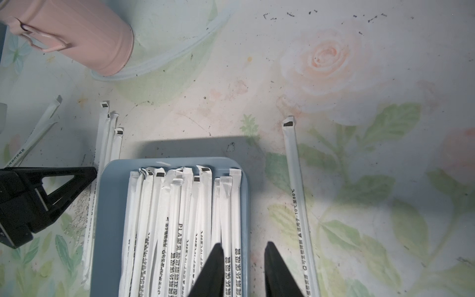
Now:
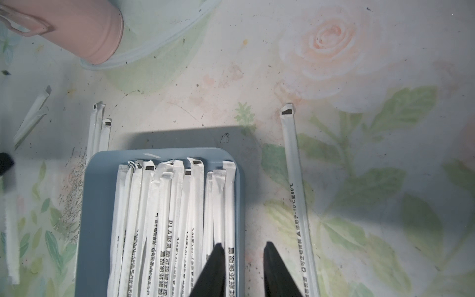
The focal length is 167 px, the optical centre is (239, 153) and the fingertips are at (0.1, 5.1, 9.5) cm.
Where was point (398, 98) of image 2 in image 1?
[387, 113]
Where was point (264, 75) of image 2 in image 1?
[267, 90]
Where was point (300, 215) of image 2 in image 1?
[301, 217]
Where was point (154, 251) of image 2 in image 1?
[165, 253]
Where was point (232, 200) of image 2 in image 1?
[239, 204]
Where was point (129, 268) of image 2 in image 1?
[140, 269]
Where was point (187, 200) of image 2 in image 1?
[196, 204]
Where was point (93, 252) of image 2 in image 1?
[106, 254]
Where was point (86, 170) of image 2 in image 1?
[100, 178]
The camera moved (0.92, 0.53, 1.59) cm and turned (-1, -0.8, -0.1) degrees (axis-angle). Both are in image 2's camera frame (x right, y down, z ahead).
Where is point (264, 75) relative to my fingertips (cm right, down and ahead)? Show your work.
In image 1: (267, 90)
Lens distortion: small, but non-square pixels can throw off triangulation
Depth ≈ 18.7 cm
Right of the camera ≈ 2.8 cm
Down from the camera ≈ -8.1 cm
Offset = (right, down, depth) − fingertips = (2.8, -8.1, 18.7) − (0.1, 5.1, 9.5) = (2.7, -13.2, 9.2) cm
Between the fingers? no
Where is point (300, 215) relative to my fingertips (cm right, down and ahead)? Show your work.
In image 1: (301, 217)
Lens distortion: small
Without the rotation = (301, 217) rotated by (1, 0.8, 0.1) degrees = (303, 214)
Parallax in x = 303 − 300 = 3 px, too small to triangulate
Depth ≈ 15.9 cm
Right of the camera ≈ 5.8 cm
Down from the camera ≈ 5.4 cm
Offset = (right, down, depth) − fingertips = (5.8, 5.4, 15.9) − (0.1, 5.1, 9.5) = (5.7, 0.3, 6.4) cm
Between the fingers? no
